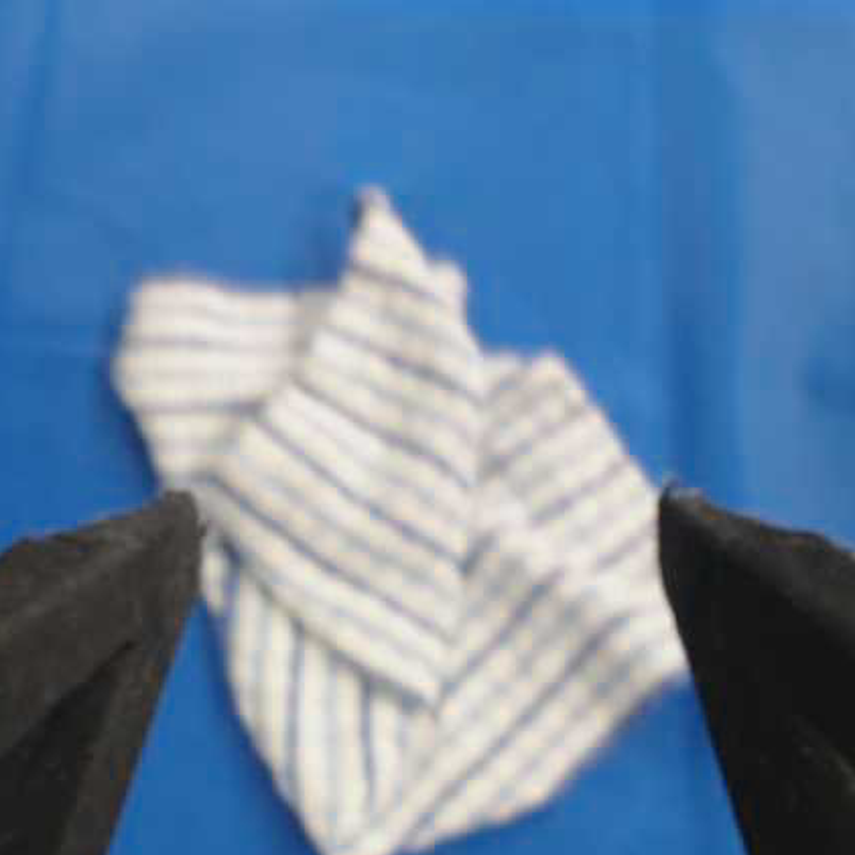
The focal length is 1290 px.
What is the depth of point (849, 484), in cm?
51.4
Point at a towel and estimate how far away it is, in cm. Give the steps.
Position in the image: (392, 571)
Edge pixels: (319, 286), (530, 810)
Span in pixels = sqrt((530 - 319)^2 + (810 - 286)^2) = 565 px
Actual span: about 22.2 cm
Distance = focal length * actual span / span in pixels = 1290 * 22.2 / 565 = 50.7 cm
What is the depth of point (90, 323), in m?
0.529
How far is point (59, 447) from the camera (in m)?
0.506
